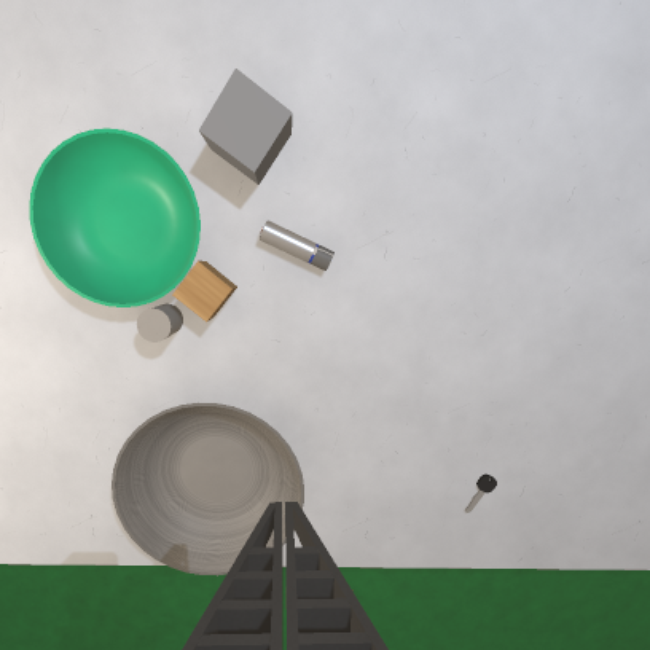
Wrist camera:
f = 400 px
Check whether the battery at (297, 246) sits less than 0.2 meters away from the jaw tips.
Options: Yes | No
No
how far forward along the gripper's pointing direction is the cylinder at (160, 322) relative to the finger tips
Options: 0.483 meters | 0.226 meters
0.226 meters
Compute the left/right, up/down and forward/back components of the move to the block at (204, 290), in the hand frame.
Options: right: 0.065 meters, down: 0.038 meters and forward: 0.233 meters | left: 0.065 meters, down: 0.038 meters and forward: 0.233 meters | right: 0.065 meters, up: 0.038 meters and forward: 0.233 meters | left: 0.065 meters, up: 0.038 meters and forward: 0.233 meters
left: 0.065 meters, up: 0.038 meters and forward: 0.233 meters
How far must you still advance to be level with the cube at (247, 126)?
Options: 0.227 meters | 0.420 meters | 0.123 meters
0.227 meters
What's the left-right and up-down distance between where the gripper is pointing and the cylinder at (160, 322)?
Options: left: 0.103 meters and up: 0.013 meters | right: 0.103 meters and up: 0.013 meters
left: 0.103 meters and up: 0.013 meters
In the eye-in-hand camera, how far vertically is the cube at (247, 126) from the gripper's approach line?
Options: down: 0.159 meters | up: 0.159 meters
up: 0.159 meters
how much sideways and how much vertical for the gripper to target the bowl at (115, 217)
Options: right: 0.146 meters and up: 0.098 meters | right: 0.146 meters and down: 0.098 meters | left: 0.146 meters and up: 0.098 meters | left: 0.146 meters and down: 0.098 meters
left: 0.146 meters and up: 0.098 meters
How far must you still advance to be level with the bowl at (203, 485)?
Options: 0.253 meters | 0.430 meters | 0.148 meters | 0.733 meters
0.253 meters
